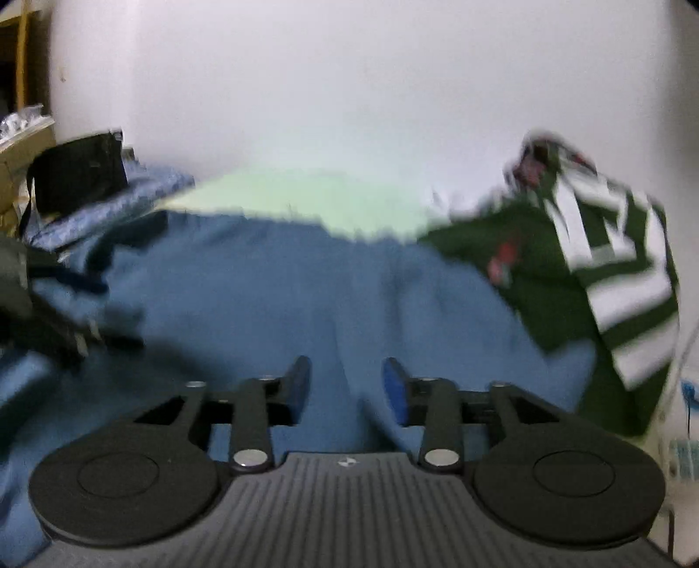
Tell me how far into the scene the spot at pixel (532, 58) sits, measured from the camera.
33.7cm
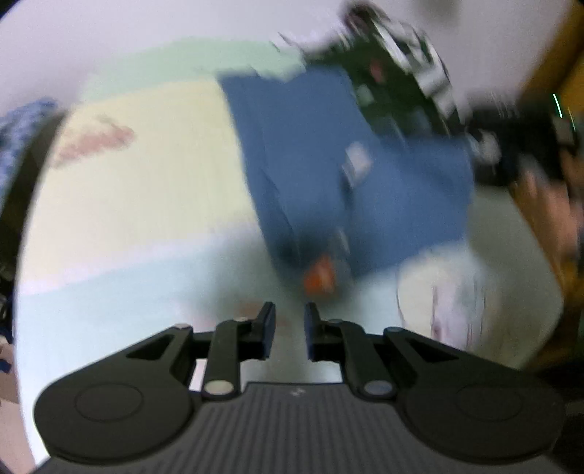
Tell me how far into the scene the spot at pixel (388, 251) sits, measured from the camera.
25.2cm
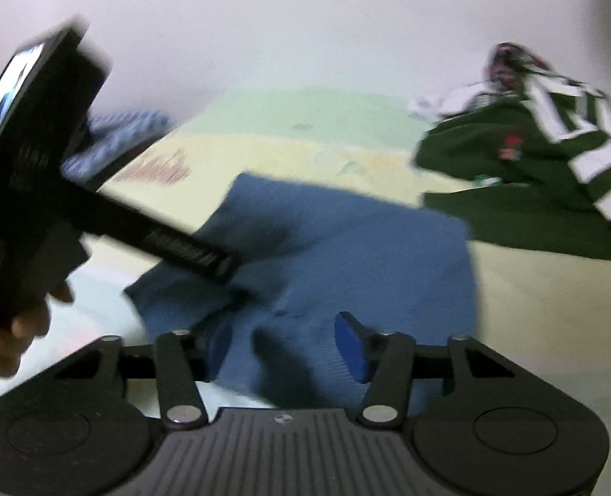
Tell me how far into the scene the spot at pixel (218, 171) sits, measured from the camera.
43.0cm
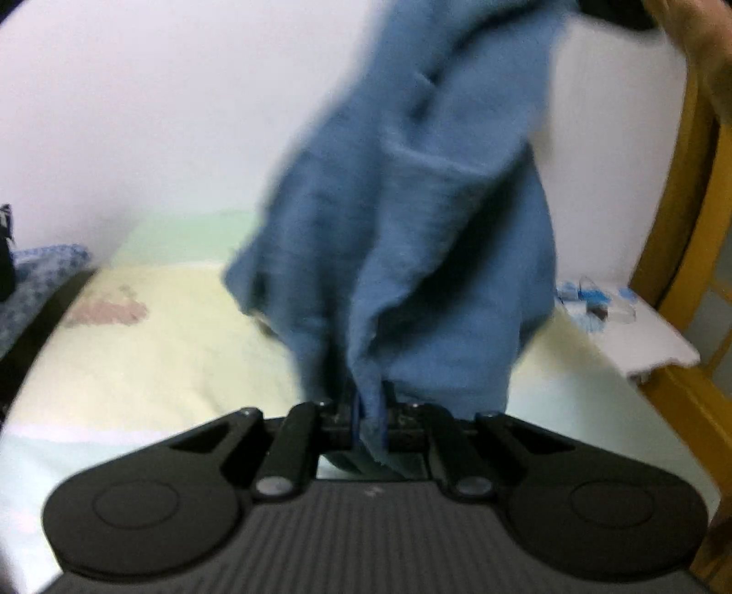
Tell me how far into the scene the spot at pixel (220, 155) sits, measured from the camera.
60.3cm
